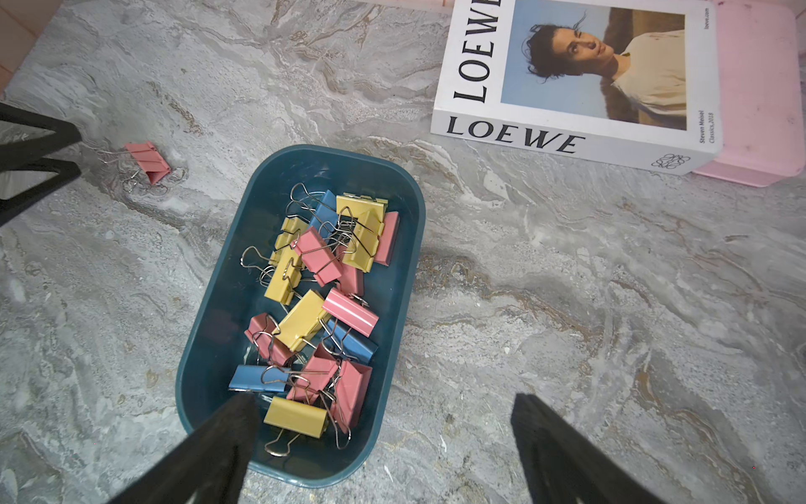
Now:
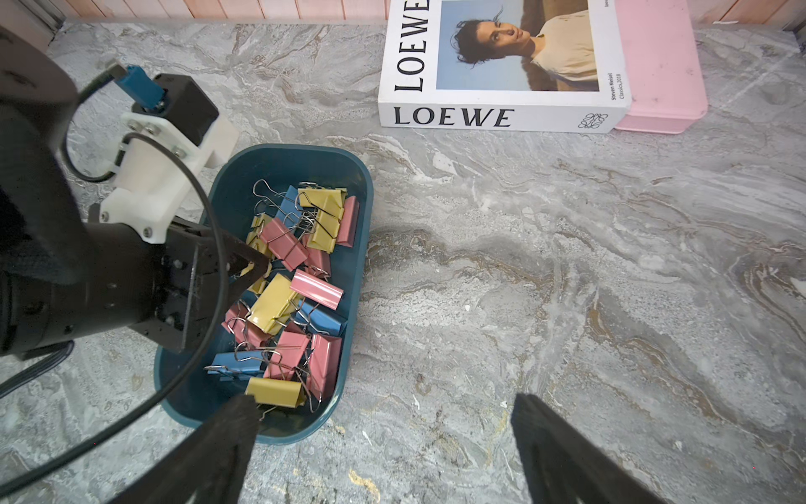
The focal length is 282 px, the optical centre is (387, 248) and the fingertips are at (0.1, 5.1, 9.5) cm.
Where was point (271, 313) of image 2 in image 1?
[299, 331]
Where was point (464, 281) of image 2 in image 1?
[505, 321]
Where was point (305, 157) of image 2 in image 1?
[348, 164]
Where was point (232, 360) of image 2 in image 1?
[256, 379]
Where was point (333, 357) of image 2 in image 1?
[362, 388]
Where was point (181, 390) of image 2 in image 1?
[199, 397]
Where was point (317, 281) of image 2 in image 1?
[350, 302]
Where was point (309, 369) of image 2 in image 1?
[335, 395]
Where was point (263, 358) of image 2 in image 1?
[288, 381]
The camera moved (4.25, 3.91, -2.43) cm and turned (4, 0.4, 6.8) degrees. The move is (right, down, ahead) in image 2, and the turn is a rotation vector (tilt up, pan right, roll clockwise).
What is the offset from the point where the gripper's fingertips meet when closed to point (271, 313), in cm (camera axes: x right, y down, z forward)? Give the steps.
In image 1: (299, 331)
Lens distortion: small
With the camera's turn undone = (299, 331) rotated by (-4, -0.4, -6.8) degrees = (307, 363)
Disparity in y = 363 - 313 = 50 px
Pixels from centre = 363 - 248 = 115 px
Depth = (focal length * move down - pixels from centre * move ahead) / disparity = (282 * 3.91 - 115 * (-2.43)) / 50 = (1102.62 - (-279.45)) / 50 = 1382.07 / 50 = 27.6 cm
Right of the camera ~ -11.3 cm
Down from the camera ~ 5.9 cm
From the fingertips = (right, down, depth) - fingertips = (-11.3, 5.9, 27.6) - (0.1, 5.1, 9.5) = (-11.4, 0.8, 18.1) cm
Between the fingers? no
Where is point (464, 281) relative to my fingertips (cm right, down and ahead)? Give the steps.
In image 1: (505, 321)
Lens distortion: small
With the camera's turn undone = (505, 321) rotated by (-4, -0.4, -6.8) degrees = (514, 327)
Disparity in x = 514 - 464 = 50 px
Pixels from centre = 514 - 387 = 127 px
Depth = (focal length * move right - pixels from centre * move ahead) / disparity = (282 * 4.25 - 127 * (-2.43)) / 50 = (1198.5 - (-308.61)) / 50 = 1507.11 / 50 = 30.1 cm
Right of the camera ~ 8.3 cm
Down from the camera ~ 3.3 cm
From the fingertips = (right, down, depth) - fingertips = (8.3, 3.3, 30.1) - (0.1, 5.1, 9.5) = (8.2, -1.8, 20.6) cm
Between the fingers? no
